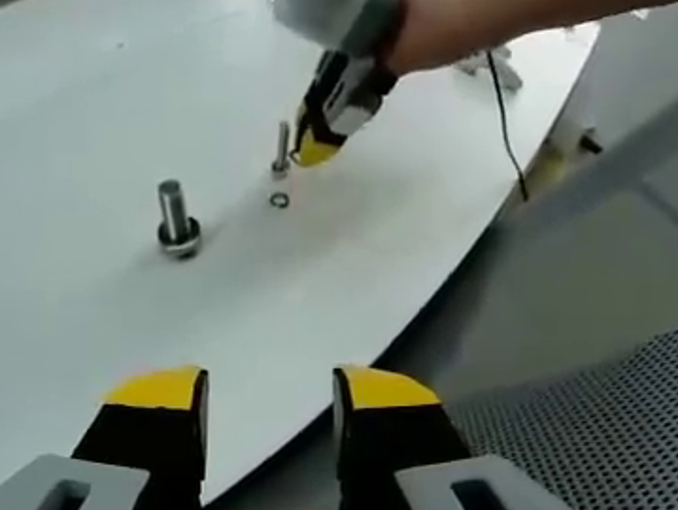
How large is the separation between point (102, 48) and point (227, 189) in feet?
1.338

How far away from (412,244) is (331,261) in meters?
0.080

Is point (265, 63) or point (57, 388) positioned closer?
point (57, 388)

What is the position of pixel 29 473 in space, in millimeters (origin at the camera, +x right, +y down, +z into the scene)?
(-55, 46, 51)

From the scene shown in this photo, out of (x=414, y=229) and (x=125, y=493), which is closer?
(x=125, y=493)

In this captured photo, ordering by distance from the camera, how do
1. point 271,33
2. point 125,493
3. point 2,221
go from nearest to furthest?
point 125,493
point 2,221
point 271,33

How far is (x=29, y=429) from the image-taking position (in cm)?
19.7

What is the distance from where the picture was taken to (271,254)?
0.330 metres

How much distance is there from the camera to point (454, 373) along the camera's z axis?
0.295 m

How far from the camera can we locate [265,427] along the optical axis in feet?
0.812

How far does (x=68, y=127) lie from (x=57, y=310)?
0.253 metres

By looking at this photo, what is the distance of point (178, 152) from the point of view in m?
0.383

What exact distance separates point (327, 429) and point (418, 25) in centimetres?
27.7

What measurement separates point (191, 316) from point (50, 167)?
0.795 feet

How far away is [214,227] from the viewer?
1.097 ft

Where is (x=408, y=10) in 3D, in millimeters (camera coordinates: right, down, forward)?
(53, -157, 227)

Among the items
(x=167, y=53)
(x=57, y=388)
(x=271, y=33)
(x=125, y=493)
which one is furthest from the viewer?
(x=271, y=33)

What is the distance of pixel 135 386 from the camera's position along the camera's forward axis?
3.61 inches

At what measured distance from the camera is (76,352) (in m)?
0.241

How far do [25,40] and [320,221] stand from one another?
693mm

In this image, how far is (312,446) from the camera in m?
0.253

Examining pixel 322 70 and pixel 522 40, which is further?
pixel 522 40

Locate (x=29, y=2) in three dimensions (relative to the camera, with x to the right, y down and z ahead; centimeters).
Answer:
(-76.7, -62.3, 63.0)
